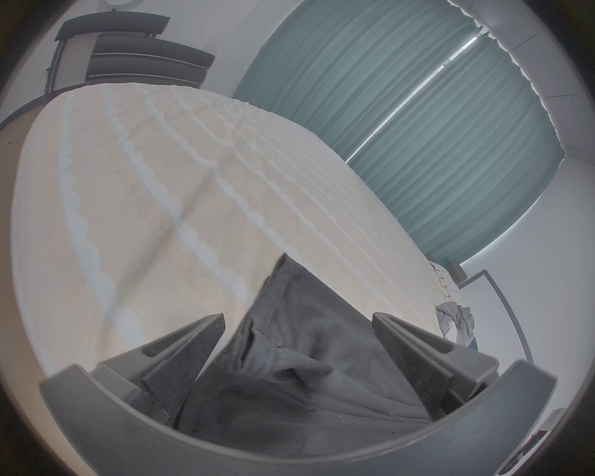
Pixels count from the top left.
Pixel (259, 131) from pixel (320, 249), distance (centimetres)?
35.8

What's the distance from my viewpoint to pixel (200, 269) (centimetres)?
11.4

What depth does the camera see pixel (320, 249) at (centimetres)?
23.0

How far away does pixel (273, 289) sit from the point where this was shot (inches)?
5.6

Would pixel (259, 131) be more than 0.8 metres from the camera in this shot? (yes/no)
no

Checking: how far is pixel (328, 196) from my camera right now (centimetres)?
38.1

